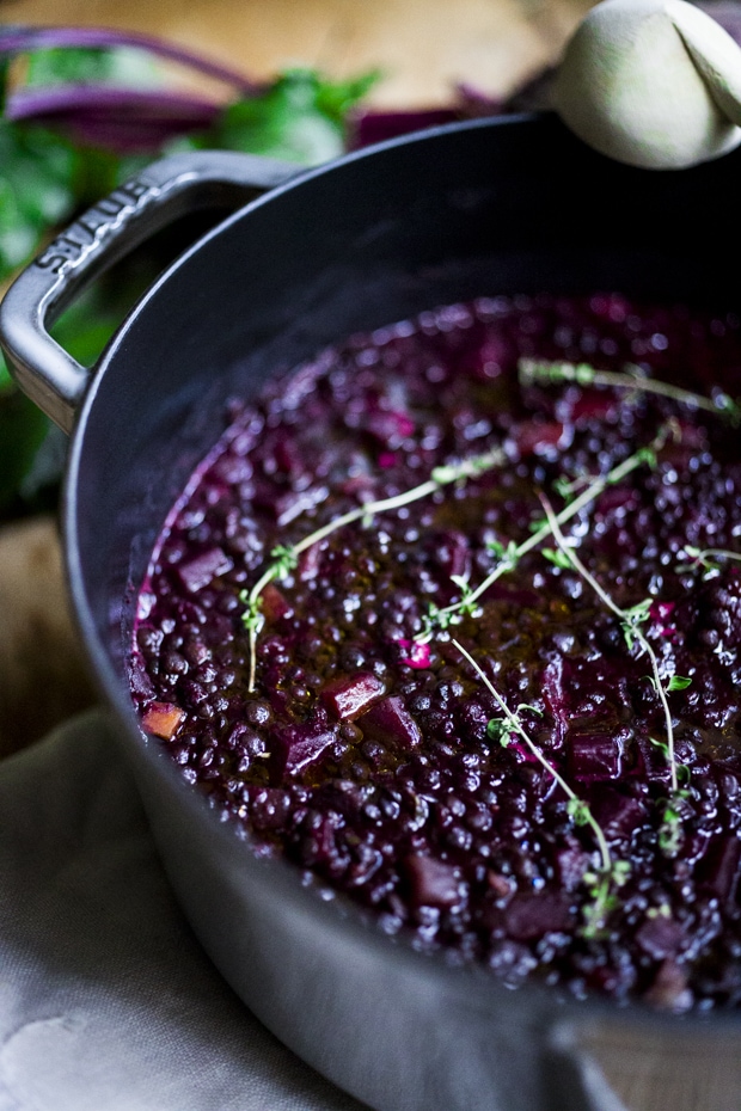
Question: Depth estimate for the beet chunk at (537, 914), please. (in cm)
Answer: Estimated at 32.2 centimetres.

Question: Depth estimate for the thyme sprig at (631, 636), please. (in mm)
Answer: About 363 millimetres.

